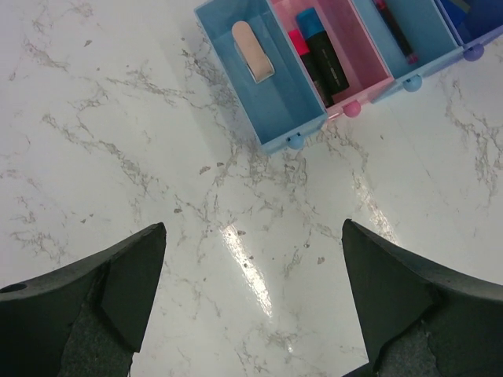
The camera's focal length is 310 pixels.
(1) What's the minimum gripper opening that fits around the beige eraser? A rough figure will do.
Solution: About 25 mm.
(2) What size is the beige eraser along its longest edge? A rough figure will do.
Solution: About 70 mm.
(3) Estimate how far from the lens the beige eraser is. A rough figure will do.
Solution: About 348 mm.
